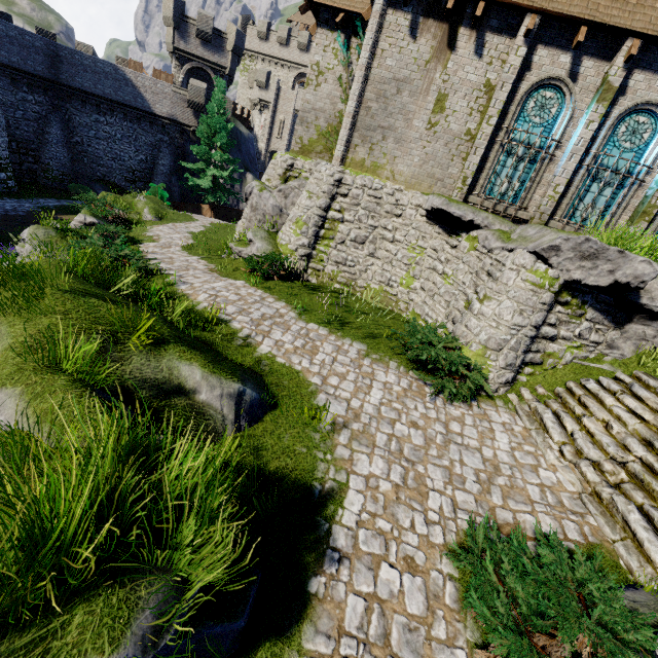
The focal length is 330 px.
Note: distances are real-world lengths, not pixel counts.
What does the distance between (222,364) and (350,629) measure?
3929 mm

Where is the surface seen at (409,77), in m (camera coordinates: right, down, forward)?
(2.85, -8.89, 11.63)

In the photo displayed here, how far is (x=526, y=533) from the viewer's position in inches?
200

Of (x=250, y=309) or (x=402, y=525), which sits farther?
(x=250, y=309)

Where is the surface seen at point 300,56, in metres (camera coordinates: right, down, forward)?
(-3.86, -37.26, 44.91)

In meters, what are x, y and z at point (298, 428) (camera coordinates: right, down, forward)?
(-0.54, 1.76, 5.85)

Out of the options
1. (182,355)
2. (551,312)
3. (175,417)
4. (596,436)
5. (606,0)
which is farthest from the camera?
(606,0)

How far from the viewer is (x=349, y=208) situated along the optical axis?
42.5 ft

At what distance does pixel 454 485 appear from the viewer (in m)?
5.66

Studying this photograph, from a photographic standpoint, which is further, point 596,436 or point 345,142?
point 345,142

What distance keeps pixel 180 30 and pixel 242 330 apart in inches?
1434

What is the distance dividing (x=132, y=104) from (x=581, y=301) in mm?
35500

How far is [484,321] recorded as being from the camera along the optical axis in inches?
333

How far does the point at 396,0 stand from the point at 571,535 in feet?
50.6

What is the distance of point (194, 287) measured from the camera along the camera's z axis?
9.77 metres

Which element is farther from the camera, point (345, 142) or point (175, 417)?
point (345, 142)

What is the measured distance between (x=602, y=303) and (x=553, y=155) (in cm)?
605

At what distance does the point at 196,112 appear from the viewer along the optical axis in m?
29.5

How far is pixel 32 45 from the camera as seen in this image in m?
24.2

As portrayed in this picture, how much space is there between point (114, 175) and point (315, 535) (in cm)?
3670

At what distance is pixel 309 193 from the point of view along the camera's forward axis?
1291 cm

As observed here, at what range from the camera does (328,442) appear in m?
5.75

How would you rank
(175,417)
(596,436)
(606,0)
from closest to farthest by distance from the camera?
(175,417) < (596,436) < (606,0)
